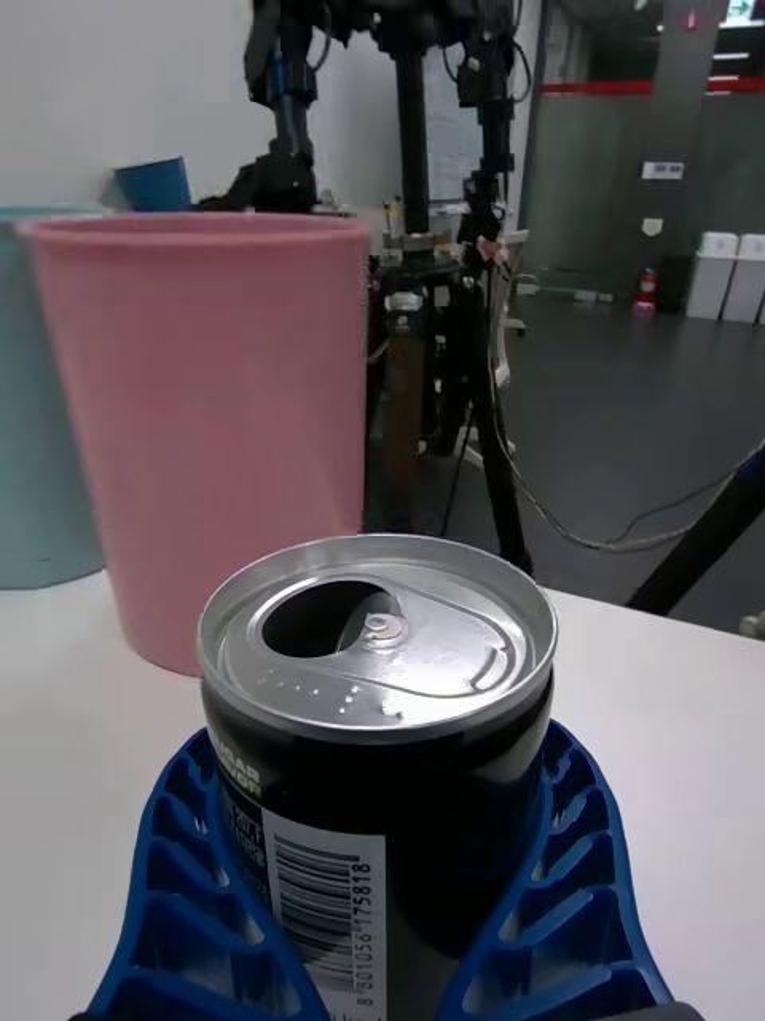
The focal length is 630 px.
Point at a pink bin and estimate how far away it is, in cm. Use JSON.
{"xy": [207, 399], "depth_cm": 26.3}
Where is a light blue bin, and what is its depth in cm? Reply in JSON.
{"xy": [47, 522], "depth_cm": 39.2}
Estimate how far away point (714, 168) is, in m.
5.368
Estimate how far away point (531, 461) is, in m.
2.745
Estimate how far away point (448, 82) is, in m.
3.117
